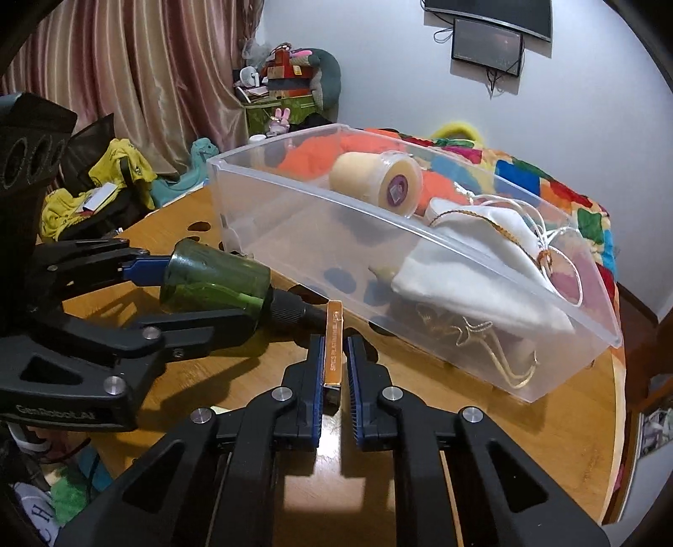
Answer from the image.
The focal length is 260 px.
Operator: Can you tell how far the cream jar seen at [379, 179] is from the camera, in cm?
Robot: Roughly 18 cm
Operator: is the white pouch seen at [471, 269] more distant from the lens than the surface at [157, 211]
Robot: No
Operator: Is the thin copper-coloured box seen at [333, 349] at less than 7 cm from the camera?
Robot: No
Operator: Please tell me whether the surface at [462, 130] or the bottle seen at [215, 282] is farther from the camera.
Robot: The surface at [462, 130]
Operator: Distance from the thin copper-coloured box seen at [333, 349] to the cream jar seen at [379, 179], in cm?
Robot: Roughly 13 cm
